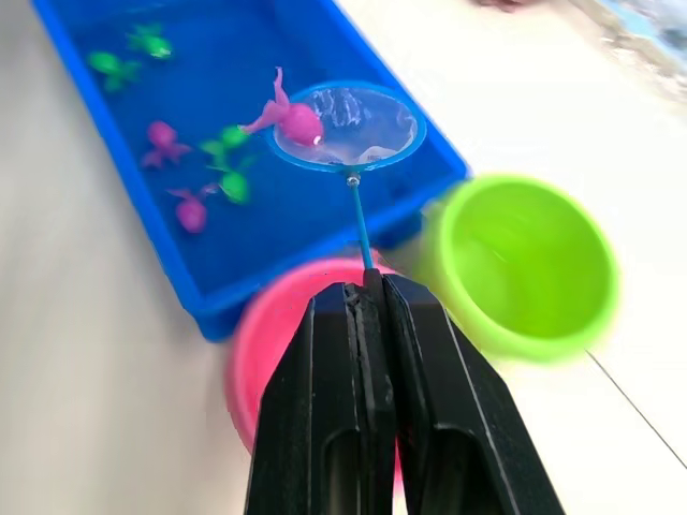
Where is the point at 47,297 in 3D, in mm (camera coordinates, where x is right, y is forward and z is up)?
(-183, 257, -27)

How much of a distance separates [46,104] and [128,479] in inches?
10.45

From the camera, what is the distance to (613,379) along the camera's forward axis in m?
0.309

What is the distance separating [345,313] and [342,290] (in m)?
0.012

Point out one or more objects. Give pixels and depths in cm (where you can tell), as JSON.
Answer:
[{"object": "net", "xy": [346, 128]}, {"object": "pink fish", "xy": [292, 120], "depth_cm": 21.6}]

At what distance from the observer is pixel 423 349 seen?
65mm

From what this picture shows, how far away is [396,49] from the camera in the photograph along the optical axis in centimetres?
42.7

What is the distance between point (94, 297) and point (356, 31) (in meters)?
0.265

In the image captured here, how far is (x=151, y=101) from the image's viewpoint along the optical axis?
32.2 cm

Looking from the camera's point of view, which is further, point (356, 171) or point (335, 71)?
point (335, 71)

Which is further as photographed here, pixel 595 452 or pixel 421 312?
pixel 595 452

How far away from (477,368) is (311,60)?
1.203 feet

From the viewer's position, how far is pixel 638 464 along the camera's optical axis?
28.8 centimetres

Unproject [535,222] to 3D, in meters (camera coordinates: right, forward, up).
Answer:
(0.126, 0.276, 0.021)

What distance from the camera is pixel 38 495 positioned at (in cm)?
21.5

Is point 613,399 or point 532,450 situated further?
point 613,399

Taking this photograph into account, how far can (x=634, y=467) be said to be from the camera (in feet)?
0.941

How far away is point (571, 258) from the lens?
0.874 feet
